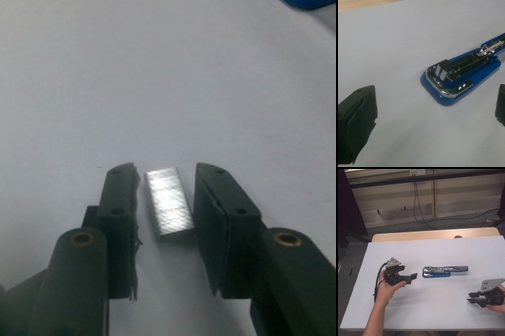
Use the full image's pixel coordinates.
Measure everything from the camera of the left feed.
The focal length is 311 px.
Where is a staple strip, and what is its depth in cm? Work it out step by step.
Pixel: (168, 201)
Opposite edges: (162, 168), (175, 231)
Apparent size = sqrt((175 - 162)^2 + (231 - 168)^2) = 64 px
Physical size ≈ 2.1 cm
Depth = focal length * physical size / apparent size = 311 * 2.1 / 64 = 10.2 cm
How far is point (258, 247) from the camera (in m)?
0.066
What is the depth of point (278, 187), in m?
0.116
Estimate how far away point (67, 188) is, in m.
0.120
